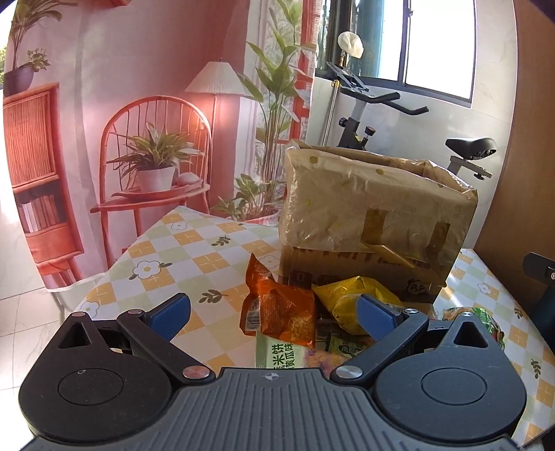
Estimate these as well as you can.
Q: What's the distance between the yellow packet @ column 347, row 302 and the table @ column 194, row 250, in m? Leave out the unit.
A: 0.320
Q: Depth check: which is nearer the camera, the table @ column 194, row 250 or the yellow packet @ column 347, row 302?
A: yellow packet
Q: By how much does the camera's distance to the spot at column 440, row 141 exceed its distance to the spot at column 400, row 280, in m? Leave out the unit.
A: 0.790
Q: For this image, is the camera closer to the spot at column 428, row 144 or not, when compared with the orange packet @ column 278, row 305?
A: No
